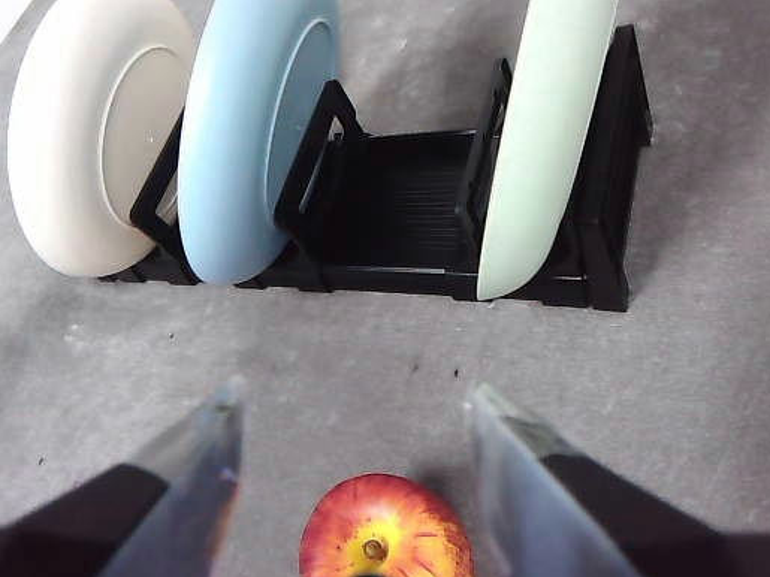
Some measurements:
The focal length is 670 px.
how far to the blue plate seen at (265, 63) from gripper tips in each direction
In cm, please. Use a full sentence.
In the end effector's own frame, reaching the blue plate takes a move of 4.2 centimeters to the left, 4.9 centimeters up and 21.0 centimeters forward.
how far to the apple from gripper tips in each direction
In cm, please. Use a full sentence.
In the end effector's own frame, reaching the apple takes a move of 0.9 centimeters to the right, 12.5 centimeters down and 10.6 centimeters forward.
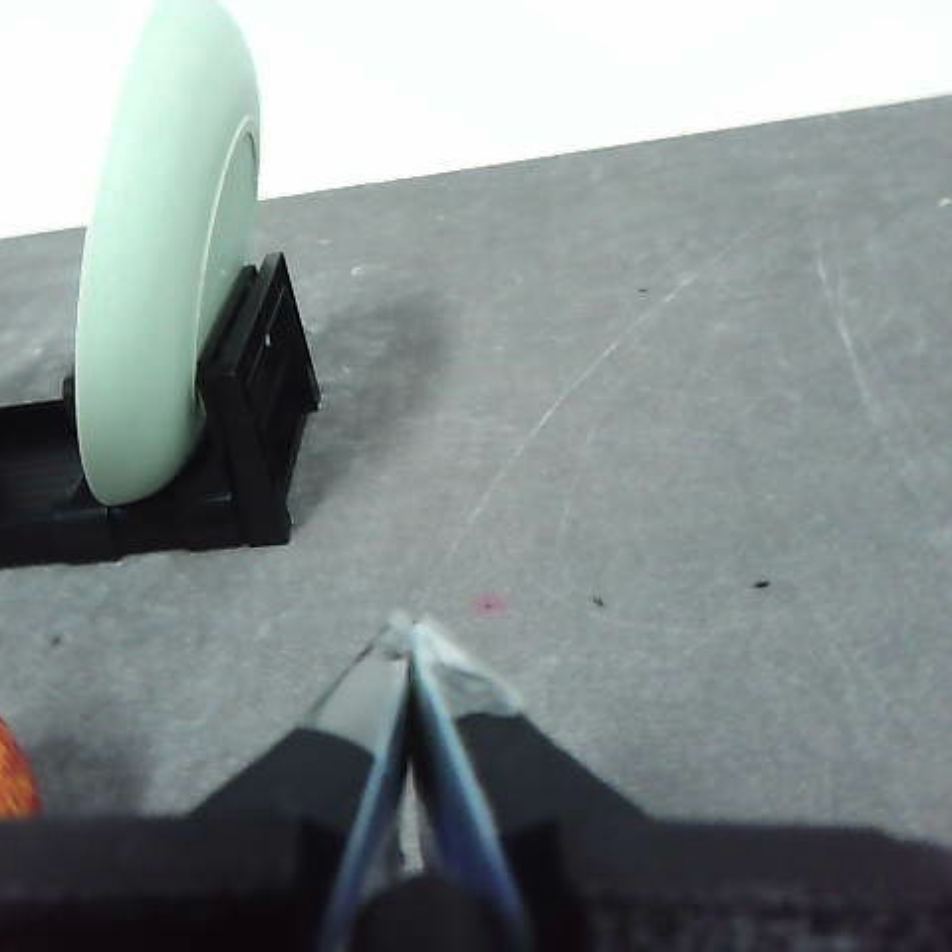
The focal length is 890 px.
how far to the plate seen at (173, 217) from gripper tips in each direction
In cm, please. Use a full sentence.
In the end effector's own frame, reaching the plate seen at (173, 217) takes a move of 7.3 centimeters to the left, 4.6 centimeters up and 17.1 centimeters forward.
